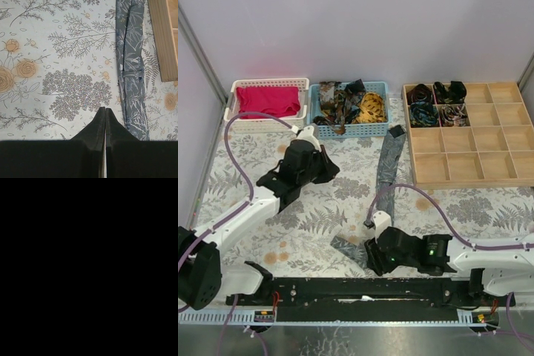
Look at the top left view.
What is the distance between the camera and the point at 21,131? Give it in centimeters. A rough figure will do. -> About 26 centimeters.
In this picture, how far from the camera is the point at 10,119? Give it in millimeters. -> About 251 millimeters.
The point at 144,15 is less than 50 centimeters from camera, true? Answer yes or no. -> Yes.
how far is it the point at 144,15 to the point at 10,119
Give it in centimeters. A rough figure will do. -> About 35 centimeters.
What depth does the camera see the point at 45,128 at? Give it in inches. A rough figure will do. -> About 11 inches.
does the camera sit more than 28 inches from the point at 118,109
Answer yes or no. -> No.
